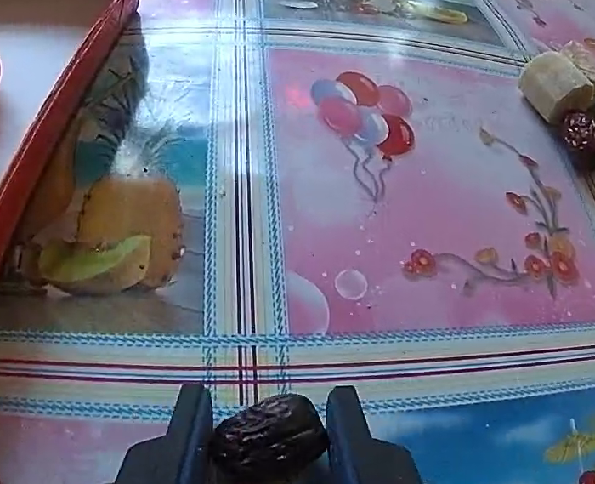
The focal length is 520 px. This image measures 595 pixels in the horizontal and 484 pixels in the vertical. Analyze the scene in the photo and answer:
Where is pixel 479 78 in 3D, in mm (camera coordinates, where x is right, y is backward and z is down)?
(80, -213, -72)

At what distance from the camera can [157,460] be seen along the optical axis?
0.288ft

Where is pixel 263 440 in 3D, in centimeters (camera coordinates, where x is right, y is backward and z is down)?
(-0.7, -10.6, 4.2)

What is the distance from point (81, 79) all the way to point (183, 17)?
7.5 centimetres

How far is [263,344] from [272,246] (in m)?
0.03

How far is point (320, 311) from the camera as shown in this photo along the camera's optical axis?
0.455ft

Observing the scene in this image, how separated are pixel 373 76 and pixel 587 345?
127mm

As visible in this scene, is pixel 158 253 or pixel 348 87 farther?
pixel 348 87

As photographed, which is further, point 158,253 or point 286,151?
point 286,151

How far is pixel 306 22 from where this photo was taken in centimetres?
21.6

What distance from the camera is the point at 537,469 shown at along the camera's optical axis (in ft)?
0.40

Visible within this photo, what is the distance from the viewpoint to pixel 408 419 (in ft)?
0.41

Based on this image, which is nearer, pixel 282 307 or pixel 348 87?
pixel 282 307

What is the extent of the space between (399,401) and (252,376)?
3.8 centimetres

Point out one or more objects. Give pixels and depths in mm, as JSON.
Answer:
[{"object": "red tray", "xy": [36, 167], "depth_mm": 131}, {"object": "desk", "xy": [444, 234], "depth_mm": 160}, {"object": "dark date", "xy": [269, 434], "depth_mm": 106}]

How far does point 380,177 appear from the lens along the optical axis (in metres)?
0.17

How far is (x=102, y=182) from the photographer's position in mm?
153

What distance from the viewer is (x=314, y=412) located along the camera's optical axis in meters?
0.11
